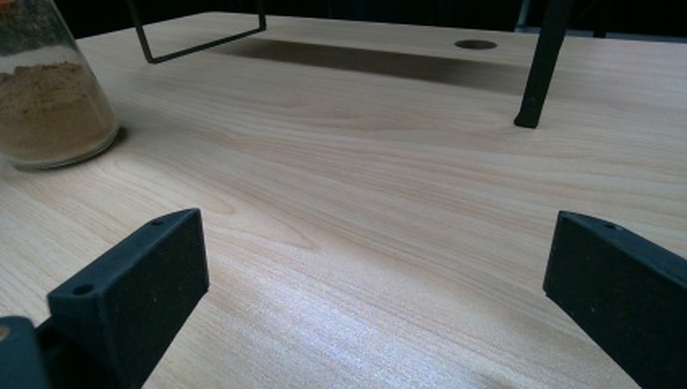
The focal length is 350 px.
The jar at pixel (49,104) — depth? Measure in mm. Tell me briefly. Its depth is about 260 millimetres.
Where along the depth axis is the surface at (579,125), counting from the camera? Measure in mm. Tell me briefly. About 318 millimetres.
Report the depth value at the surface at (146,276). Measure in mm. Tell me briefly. It's roughly 67 millimetres from the lens.
